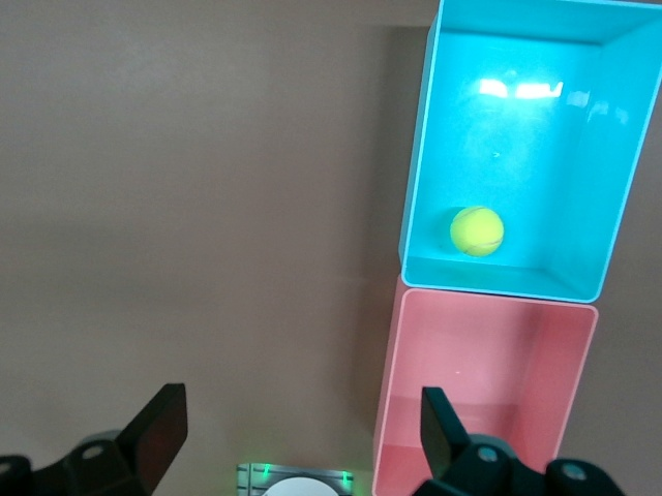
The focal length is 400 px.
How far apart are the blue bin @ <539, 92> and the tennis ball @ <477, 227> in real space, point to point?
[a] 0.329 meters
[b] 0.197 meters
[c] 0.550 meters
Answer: [b]
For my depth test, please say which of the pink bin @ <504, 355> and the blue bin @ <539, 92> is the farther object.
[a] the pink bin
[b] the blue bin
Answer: [a]
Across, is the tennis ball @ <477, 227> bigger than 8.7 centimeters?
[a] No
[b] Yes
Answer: [a]
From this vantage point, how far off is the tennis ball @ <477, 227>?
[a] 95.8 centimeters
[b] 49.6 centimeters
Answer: [b]
